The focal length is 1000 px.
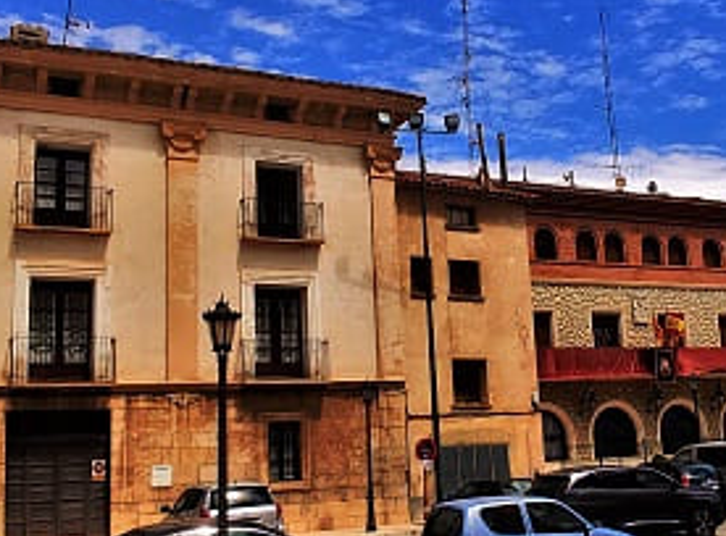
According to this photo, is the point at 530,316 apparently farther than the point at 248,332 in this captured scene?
Yes

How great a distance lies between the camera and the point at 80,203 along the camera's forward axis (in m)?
26.3

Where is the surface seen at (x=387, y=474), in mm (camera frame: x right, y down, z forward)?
(738, 5715, 27807)

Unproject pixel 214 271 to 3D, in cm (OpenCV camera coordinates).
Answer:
(-387, 10, 2700)

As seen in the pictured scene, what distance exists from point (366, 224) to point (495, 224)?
6.54 m

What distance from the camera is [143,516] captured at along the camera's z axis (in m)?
24.9

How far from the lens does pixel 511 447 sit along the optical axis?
32477mm

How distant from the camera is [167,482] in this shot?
25256 mm

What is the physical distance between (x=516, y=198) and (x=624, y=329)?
721cm

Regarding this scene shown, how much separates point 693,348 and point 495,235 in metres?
9.94

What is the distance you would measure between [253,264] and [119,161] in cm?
435

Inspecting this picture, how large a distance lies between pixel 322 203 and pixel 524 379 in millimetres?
9850

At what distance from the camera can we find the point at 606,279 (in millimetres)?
37166

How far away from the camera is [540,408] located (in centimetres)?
3383

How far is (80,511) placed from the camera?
24.7 metres

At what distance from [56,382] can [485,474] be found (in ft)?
45.2

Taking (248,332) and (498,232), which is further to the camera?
(498,232)

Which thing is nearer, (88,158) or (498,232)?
(88,158)

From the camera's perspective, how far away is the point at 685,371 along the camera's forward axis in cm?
3675

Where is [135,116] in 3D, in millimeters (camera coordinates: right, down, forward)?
(-5880, -3960, 26829)

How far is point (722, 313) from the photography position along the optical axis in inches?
1549
